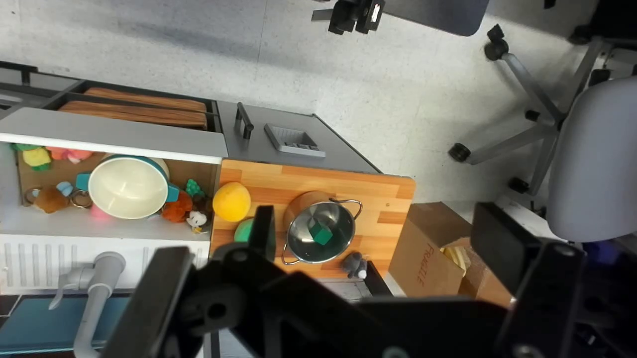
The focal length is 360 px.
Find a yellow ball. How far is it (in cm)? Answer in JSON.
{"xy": [231, 200], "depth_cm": 59.4}
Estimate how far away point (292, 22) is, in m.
1.098
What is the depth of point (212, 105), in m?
1.025
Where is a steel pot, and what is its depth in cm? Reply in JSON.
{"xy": [315, 208], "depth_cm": 71.0}
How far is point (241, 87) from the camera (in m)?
1.131
